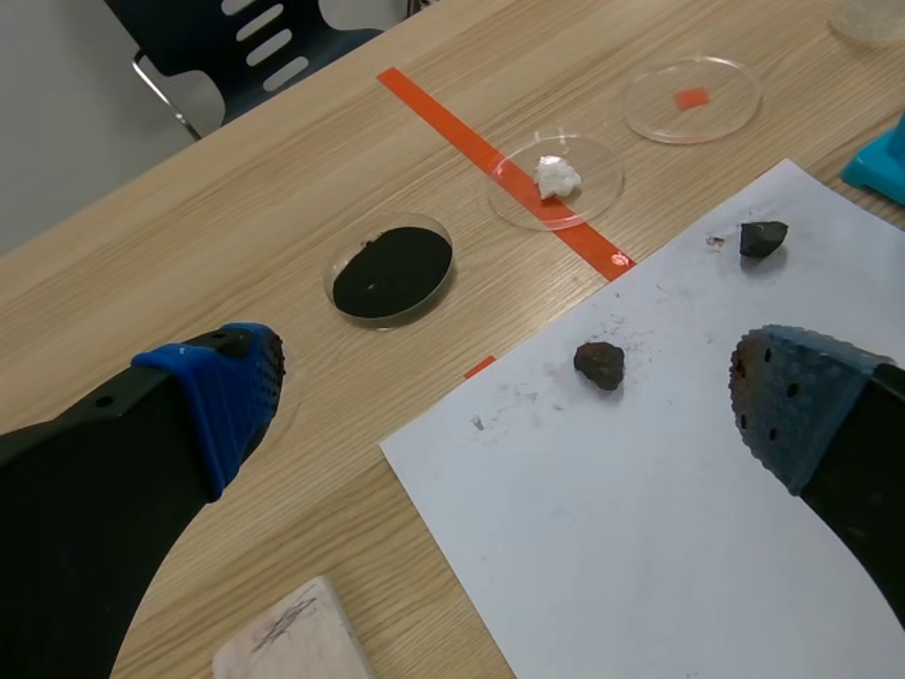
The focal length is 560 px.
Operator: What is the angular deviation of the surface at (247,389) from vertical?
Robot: about 7 deg
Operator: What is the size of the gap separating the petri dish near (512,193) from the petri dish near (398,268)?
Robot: about 4 cm
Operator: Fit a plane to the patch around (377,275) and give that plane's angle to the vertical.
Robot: about 88 deg
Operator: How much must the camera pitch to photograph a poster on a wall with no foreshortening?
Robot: about 54 deg
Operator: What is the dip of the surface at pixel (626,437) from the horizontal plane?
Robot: about 0 deg
